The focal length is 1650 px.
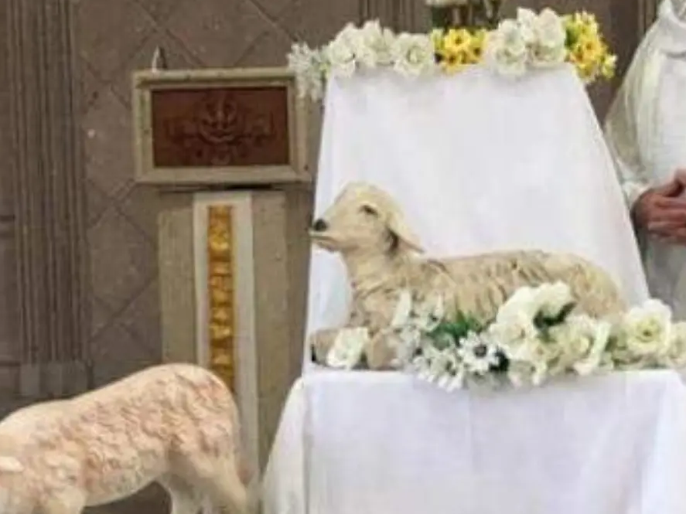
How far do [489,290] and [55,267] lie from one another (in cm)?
411

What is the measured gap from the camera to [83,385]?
21.8ft

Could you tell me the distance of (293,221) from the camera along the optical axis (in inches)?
175

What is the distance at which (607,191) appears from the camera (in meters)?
3.02

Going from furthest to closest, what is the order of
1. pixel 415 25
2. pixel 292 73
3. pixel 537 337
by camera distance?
pixel 415 25
pixel 292 73
pixel 537 337

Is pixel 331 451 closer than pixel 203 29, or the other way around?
pixel 331 451

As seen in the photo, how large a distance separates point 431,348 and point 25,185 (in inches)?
166

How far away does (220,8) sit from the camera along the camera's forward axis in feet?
21.1

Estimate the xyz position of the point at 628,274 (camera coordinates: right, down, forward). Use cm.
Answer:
(53, 3, 303)

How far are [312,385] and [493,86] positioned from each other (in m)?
0.68

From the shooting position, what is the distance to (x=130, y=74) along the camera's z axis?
6484 mm

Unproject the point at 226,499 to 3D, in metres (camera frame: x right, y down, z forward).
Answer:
(-0.19, 0.41, 2.81)

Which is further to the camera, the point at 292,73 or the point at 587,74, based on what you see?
the point at 292,73

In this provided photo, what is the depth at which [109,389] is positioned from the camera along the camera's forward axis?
269cm

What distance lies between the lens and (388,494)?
9.12 ft

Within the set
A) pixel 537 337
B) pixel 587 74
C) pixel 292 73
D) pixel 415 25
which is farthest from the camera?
pixel 415 25

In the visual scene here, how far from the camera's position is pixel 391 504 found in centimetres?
278

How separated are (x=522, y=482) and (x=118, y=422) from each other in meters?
0.66

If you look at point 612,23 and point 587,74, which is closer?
point 587,74

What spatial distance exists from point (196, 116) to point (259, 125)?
0.17 metres

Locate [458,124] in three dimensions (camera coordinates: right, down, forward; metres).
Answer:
(0.21, -0.25, 3.04)

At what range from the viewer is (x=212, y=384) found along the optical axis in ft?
9.12

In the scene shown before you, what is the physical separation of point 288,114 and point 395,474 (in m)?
1.80
